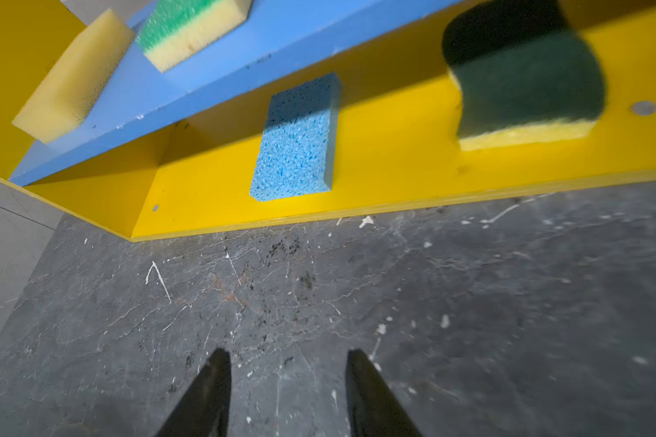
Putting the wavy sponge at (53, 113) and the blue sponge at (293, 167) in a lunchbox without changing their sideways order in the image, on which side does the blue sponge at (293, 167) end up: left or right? right
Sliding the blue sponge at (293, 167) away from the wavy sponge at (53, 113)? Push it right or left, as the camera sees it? right
